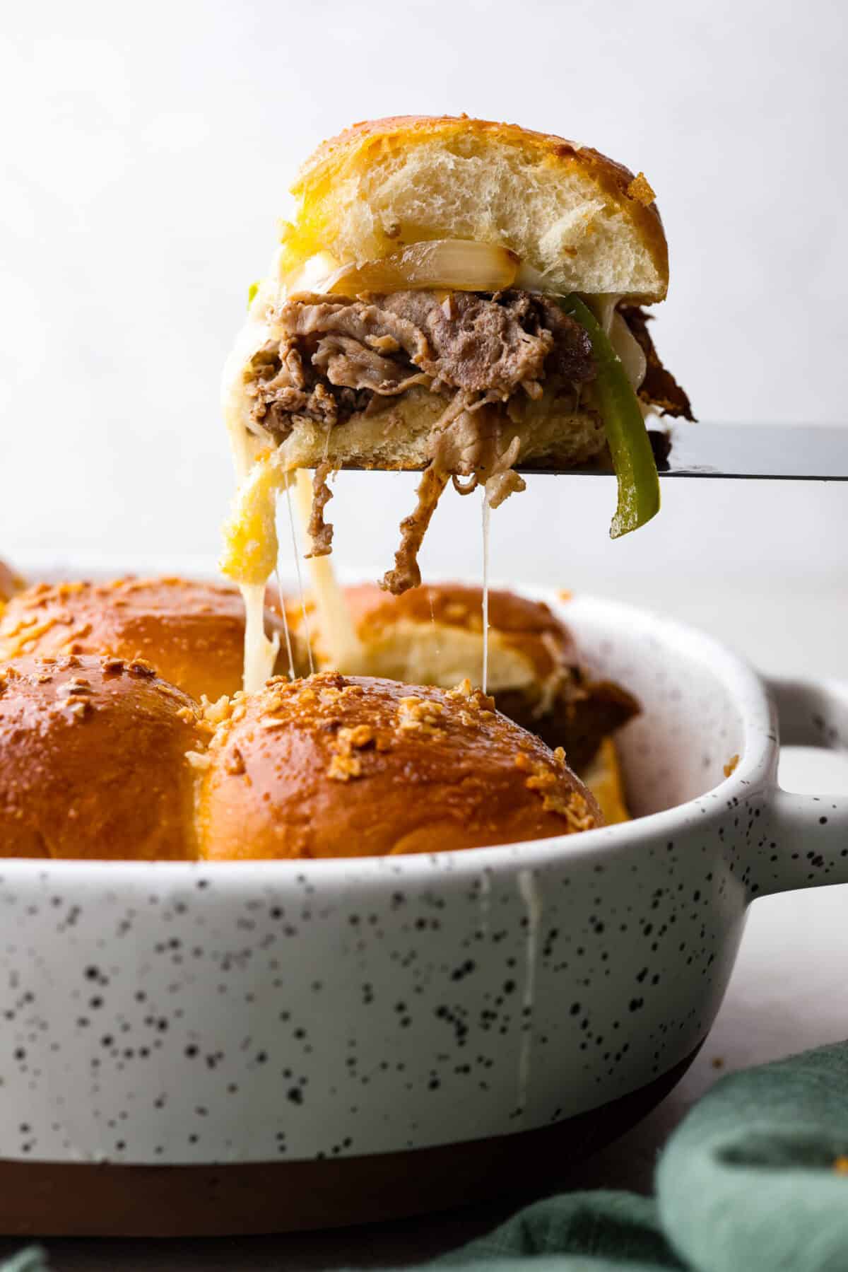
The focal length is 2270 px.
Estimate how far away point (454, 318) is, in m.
0.364
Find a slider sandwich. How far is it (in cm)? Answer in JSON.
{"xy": [448, 326], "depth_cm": 36.4}
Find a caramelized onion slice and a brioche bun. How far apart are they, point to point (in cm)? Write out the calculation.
Caramelized onion slice: pixel (431, 270), depth ≈ 37.0 cm
Brioche bun: pixel (377, 772), depth ≈ 33.6 cm
Offset in the image plane ≈ 8.0 cm
Depth offset = 37.0 - 33.6 = 3.4 cm
Total distance = √(offset in the image plane² + depth offset²) = √(8.0² + 3.4²) = 8.7 cm
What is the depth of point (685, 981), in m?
0.336
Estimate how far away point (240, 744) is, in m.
0.348
